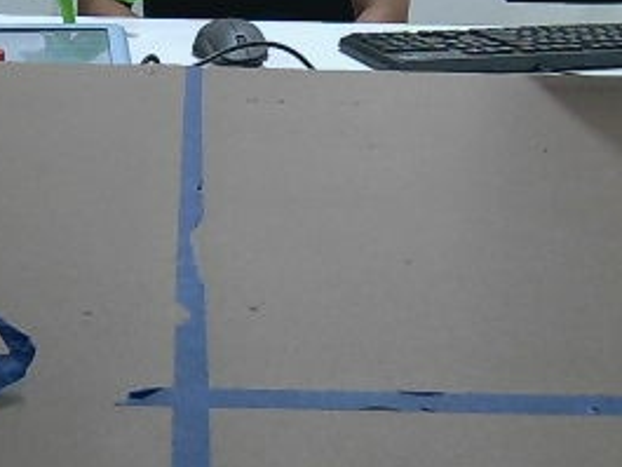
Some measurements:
closest to lens, point (x=62, y=266) or point (x=59, y=362):
Point (x=59, y=362).
point (x=404, y=259) depth:
41.1 cm.
point (x=92, y=393) depth:
30.4 cm.
point (x=92, y=393) distance from point (x=414, y=179):
23.4 cm.
more distant of point (x=73, y=447) / point (x=414, y=179):
Point (x=414, y=179).
point (x=264, y=240) depth from viewpoint:
41.8 cm.
